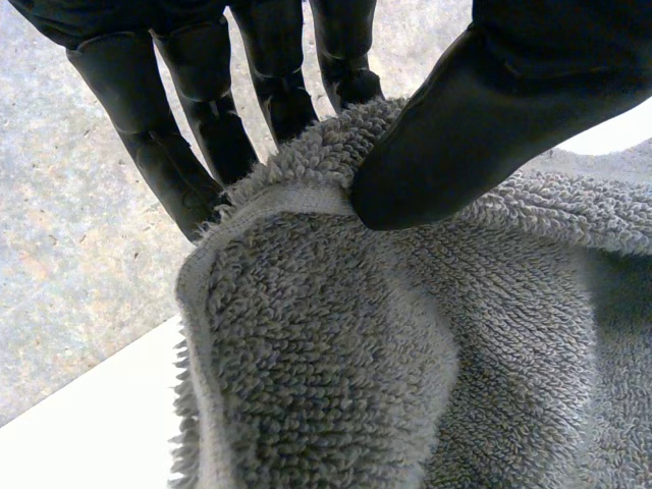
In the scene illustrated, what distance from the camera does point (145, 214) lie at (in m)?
0.532

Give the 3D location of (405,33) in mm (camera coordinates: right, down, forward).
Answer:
(130, -354, 655)

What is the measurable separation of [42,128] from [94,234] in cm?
13.8

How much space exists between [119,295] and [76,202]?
0.431 feet

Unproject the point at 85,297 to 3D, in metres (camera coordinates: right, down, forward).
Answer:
(-0.314, 0.065, 0.515)

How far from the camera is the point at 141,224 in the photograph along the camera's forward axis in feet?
1.744

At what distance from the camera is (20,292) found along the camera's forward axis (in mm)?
487

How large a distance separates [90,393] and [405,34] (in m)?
0.691

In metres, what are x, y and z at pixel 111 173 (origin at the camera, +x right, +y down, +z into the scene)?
(-0.277, -0.095, 0.510)

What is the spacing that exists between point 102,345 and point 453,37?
740mm

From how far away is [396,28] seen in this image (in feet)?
2.121

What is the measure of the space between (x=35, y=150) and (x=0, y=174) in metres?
0.047

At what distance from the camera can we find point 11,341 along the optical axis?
48.9cm

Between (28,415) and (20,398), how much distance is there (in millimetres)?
25

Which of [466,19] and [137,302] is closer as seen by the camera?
[137,302]

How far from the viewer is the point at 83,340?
1.708 ft

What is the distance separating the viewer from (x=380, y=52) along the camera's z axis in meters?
0.640

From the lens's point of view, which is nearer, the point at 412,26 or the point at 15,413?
the point at 15,413

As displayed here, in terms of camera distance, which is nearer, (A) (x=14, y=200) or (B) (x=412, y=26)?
(A) (x=14, y=200)

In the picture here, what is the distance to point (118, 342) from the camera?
0.537 meters

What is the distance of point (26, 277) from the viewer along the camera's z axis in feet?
1.599
